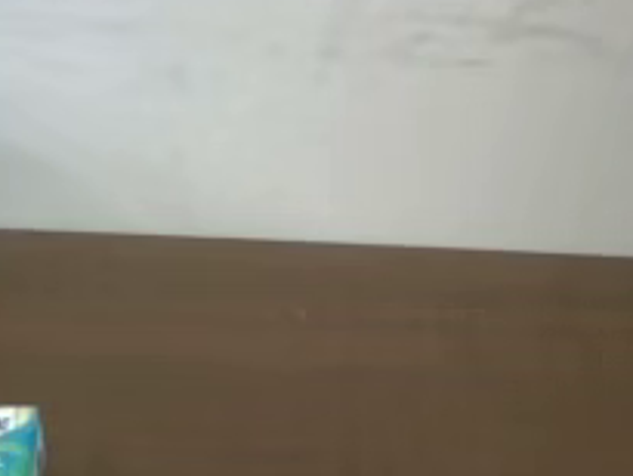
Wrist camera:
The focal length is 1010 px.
point (412, 357) z-depth: 51 cm
point (66, 298) distance from viewpoint: 55 cm
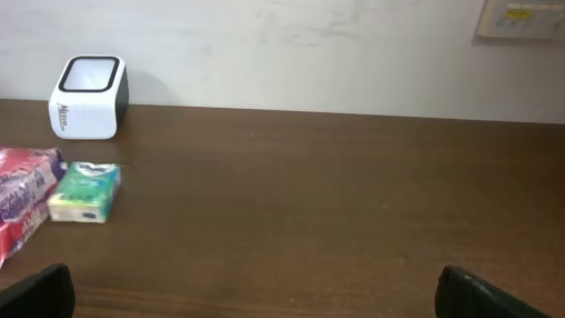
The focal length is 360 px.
point (546, 125) z-depth: 68 cm
point (494, 158) distance from viewpoint: 55 cm
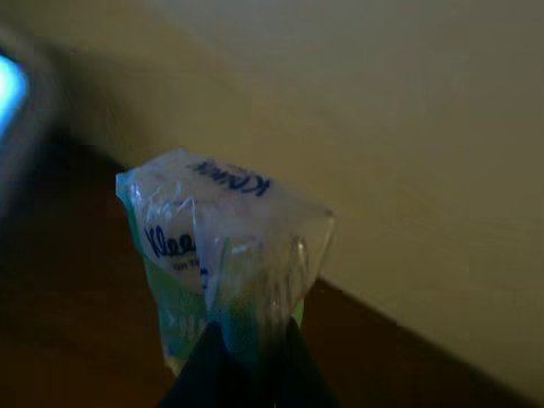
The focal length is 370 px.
point (317, 40) z-depth: 15 cm
point (417, 180) distance from viewpoint: 20 cm
